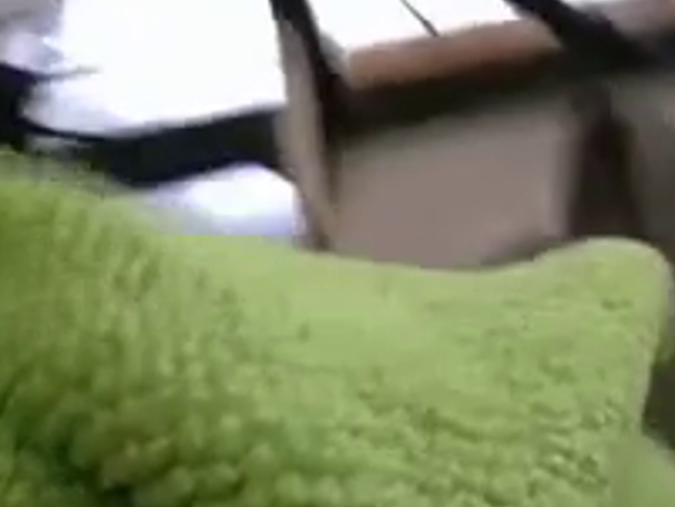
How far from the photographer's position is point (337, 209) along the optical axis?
0.736m

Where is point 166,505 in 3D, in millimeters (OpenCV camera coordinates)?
(-11, 16, 70)

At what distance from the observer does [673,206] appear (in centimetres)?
56.4

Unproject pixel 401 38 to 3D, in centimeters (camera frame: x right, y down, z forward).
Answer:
(4.6, -15.3, 80.8)

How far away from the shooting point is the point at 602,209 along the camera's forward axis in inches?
24.22

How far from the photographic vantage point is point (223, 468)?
0.226 ft

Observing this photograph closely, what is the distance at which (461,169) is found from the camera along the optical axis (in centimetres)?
74.4

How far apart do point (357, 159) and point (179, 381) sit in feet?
2.347

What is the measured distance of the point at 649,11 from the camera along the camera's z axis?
78.8 centimetres

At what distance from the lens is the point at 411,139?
0.790 metres

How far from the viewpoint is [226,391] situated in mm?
72

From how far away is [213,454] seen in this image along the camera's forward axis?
0.227 feet

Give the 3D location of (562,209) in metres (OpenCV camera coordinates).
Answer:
(0.136, -0.025, 0.670)
